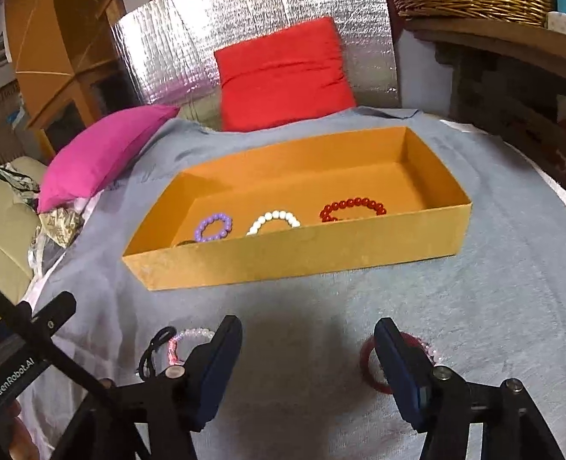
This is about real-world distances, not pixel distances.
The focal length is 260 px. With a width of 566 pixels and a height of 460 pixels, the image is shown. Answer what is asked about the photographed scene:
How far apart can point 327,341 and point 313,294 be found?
5.0cm

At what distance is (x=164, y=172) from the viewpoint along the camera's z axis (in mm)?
552

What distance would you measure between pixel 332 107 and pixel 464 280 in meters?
0.612

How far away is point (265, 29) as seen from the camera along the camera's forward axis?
2.334 ft

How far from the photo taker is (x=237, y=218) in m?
0.361

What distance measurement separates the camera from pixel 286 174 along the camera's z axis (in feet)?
1.305

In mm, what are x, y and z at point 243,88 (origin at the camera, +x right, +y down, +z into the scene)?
(-128, -439, 730)

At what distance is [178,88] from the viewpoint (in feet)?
2.842

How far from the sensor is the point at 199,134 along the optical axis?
646 mm

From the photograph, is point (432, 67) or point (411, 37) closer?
point (411, 37)

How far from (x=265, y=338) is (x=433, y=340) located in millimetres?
143

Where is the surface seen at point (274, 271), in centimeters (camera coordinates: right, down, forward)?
(-0.8, 4.0, 25.0)

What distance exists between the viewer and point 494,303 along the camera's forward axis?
6.78 inches

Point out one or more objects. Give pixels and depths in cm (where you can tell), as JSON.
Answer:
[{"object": "purple bead bracelet", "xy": [212, 226]}, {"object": "orange cardboard box", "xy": [301, 253], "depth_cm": 23.1}, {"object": "dark red bangle", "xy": [369, 362]}, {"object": "ring", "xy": [153, 354]}]

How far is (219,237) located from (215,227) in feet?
0.111

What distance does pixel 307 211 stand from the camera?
0.330 metres

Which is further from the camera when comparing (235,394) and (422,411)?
(235,394)
